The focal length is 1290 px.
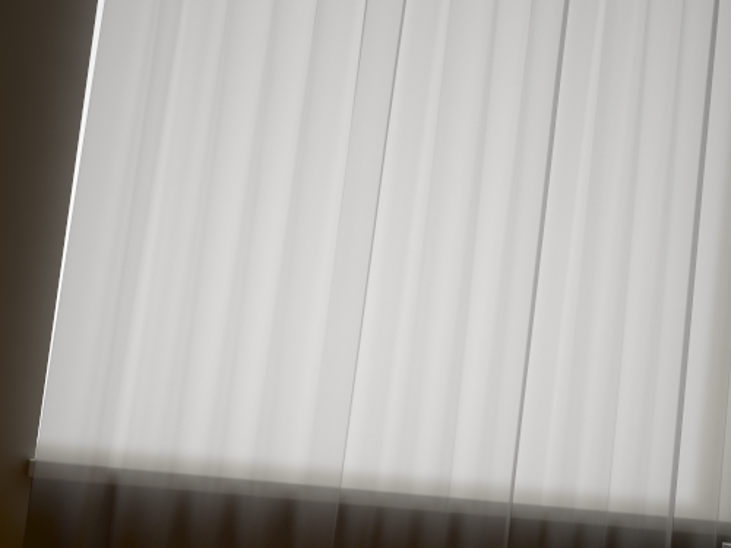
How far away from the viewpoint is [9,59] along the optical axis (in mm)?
2882

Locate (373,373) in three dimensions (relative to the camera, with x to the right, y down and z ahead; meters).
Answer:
(0.02, 0.24, 3.09)

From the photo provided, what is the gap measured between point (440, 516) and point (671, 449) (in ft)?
2.20

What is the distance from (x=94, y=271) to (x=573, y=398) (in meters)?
1.24

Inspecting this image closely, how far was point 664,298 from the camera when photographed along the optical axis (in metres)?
3.37

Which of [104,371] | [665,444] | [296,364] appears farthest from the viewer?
[665,444]

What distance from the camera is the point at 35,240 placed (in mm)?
2893

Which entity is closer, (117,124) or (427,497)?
(117,124)

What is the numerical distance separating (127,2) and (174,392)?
89cm

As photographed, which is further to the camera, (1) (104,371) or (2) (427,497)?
(2) (427,497)

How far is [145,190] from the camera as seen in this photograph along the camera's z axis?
9.53 feet

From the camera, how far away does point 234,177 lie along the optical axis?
2994 mm

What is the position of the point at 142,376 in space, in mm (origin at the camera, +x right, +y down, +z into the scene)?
(-501, 229, 2886)

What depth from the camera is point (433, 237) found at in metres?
3.14

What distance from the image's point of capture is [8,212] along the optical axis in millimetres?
2871

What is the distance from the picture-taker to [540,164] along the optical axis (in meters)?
3.26

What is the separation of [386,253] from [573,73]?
696 mm

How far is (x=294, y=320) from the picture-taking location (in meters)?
3.02

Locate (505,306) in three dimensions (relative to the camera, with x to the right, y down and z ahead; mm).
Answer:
(342, 78, 3188)

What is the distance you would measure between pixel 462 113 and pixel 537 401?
0.74 meters

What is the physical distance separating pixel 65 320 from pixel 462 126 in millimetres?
1086

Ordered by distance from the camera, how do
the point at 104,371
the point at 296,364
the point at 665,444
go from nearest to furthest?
the point at 104,371 → the point at 296,364 → the point at 665,444
